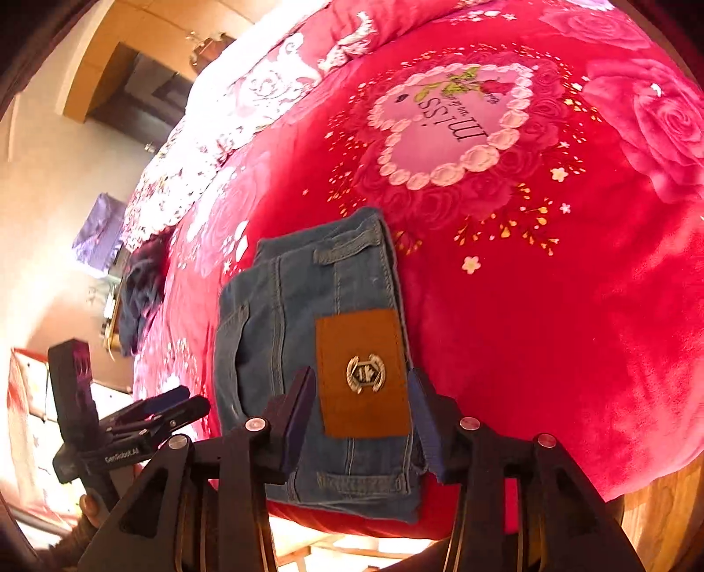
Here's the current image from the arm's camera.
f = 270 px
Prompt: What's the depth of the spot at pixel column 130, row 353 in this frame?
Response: Around 71.2 centimetres.

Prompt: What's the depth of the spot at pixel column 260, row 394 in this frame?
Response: Around 20.0 centimetres.

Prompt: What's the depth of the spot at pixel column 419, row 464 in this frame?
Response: Around 13.9 centimetres.

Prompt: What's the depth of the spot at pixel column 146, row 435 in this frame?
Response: Around 12.1 centimetres.

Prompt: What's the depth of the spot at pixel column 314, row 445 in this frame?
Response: Around 16.5 centimetres.

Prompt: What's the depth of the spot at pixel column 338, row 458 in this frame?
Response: Around 15.7 centimetres.

